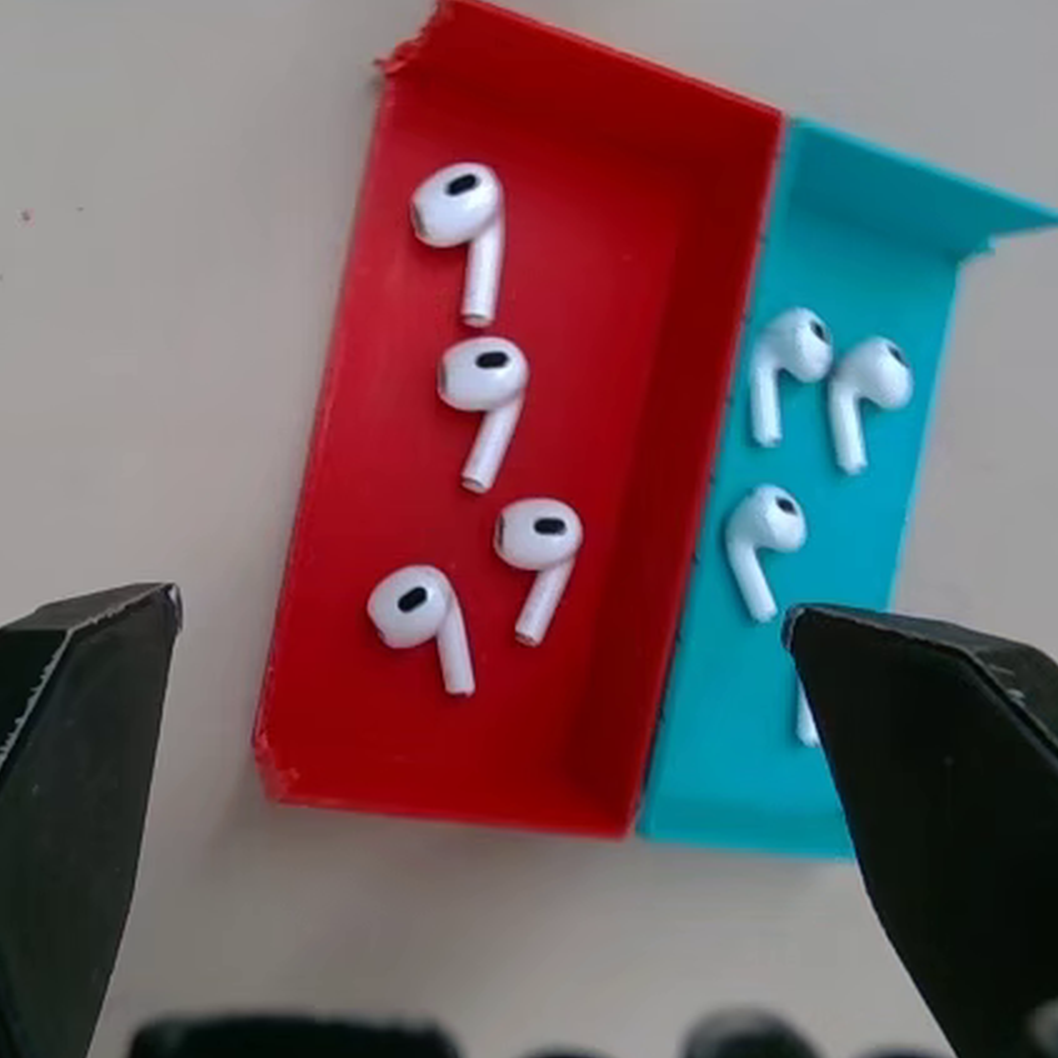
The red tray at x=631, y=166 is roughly 0.08 m across.
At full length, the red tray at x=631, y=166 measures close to 0.15 m.
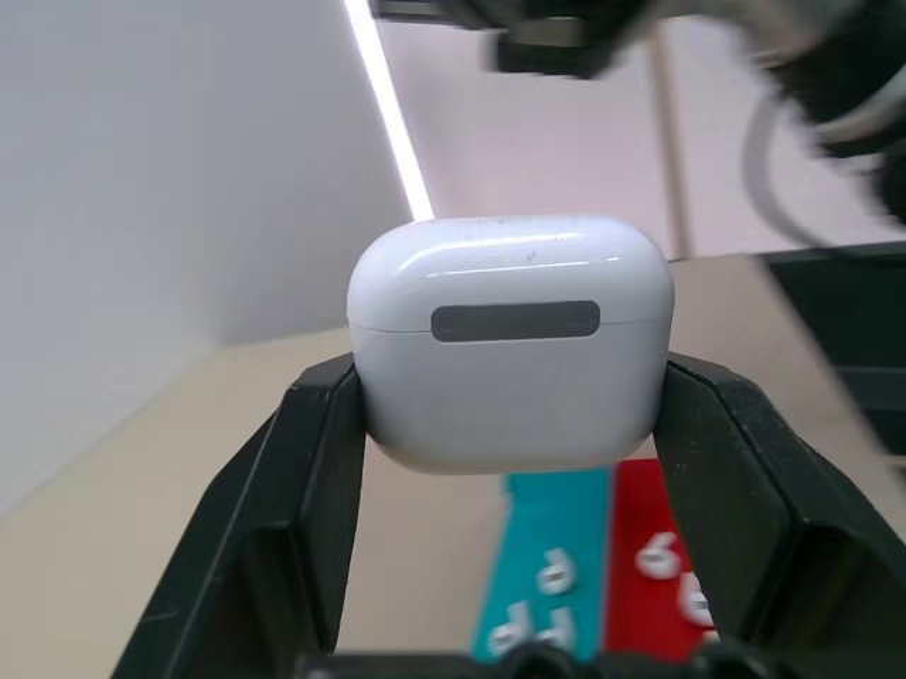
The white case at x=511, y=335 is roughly 0.05 m across.
